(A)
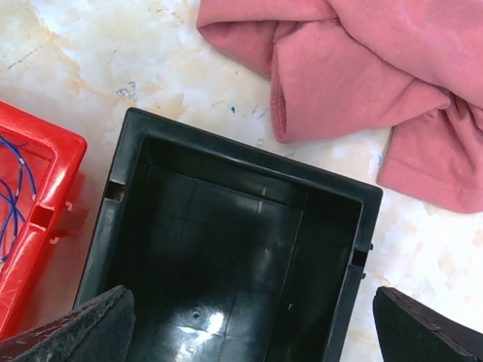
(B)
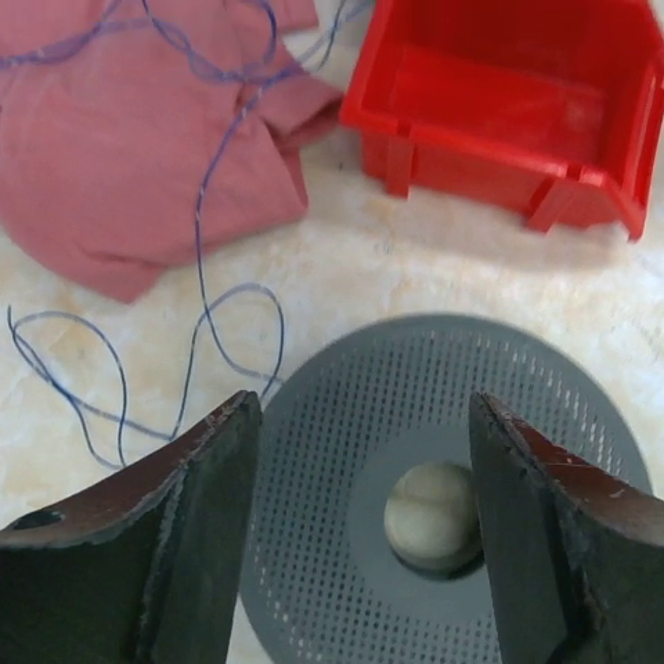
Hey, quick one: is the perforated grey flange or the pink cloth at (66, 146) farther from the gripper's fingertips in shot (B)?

pink cloth

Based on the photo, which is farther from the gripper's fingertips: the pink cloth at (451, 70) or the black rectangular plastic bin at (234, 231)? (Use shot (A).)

pink cloth

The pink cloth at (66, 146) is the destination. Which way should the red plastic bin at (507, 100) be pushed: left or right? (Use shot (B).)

left

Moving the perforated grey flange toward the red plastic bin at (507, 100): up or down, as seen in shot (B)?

up

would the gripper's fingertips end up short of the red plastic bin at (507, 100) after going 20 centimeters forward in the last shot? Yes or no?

Yes

